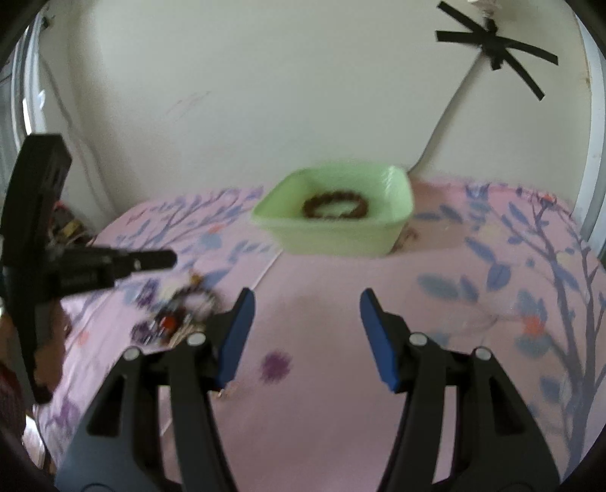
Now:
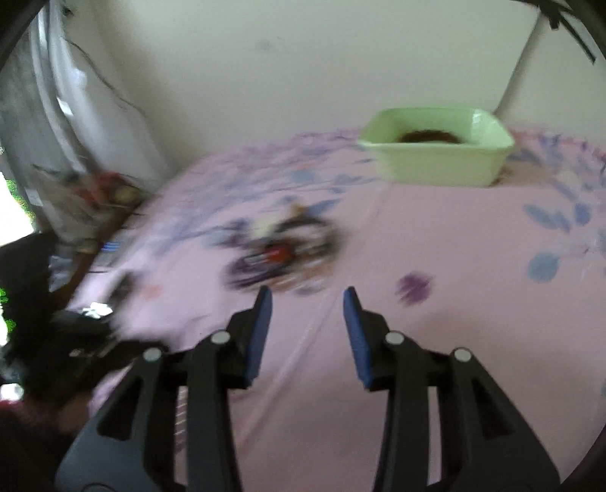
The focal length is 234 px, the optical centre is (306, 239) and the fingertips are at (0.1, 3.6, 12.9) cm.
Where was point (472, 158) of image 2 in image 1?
[363, 233]
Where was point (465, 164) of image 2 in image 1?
[357, 238]
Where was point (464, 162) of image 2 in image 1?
[355, 237]
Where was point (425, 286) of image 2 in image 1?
[287, 366]
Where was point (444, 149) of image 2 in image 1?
[331, 227]
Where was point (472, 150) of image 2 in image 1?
[362, 226]
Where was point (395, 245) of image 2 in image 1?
[267, 323]
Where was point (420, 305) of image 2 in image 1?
[277, 384]
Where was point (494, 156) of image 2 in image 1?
[386, 230]
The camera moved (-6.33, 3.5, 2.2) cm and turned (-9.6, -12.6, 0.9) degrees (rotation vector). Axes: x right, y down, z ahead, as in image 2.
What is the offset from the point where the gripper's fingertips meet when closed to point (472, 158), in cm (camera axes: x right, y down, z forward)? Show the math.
In image 1: (363, 233)
Lens distortion: too large to triangulate
Depth by eye ~ 17.1 cm
Right of the camera ~ 15.8 cm
Down from the camera ~ -7.8 cm
Offset = (right, down, depth) - fingertips = (15.8, -7.8, 17.1) - (0.1, 3.6, 12.9) = (15.7, -11.4, 4.2) cm
If I closed now, would that point be between the fingertips? no
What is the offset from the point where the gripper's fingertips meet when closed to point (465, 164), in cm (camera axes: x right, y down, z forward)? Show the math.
In image 1: (357, 238)
Lens distortion: too large to triangulate
Depth by eye ~ 18.1 cm
Right of the camera ~ 15.5 cm
Down from the camera ~ -7.3 cm
Offset = (right, down, depth) - fingertips = (15.5, -7.3, 18.1) - (0.1, 3.6, 12.9) = (15.4, -10.9, 5.2) cm
If I closed now, would that point be between the fingertips? no
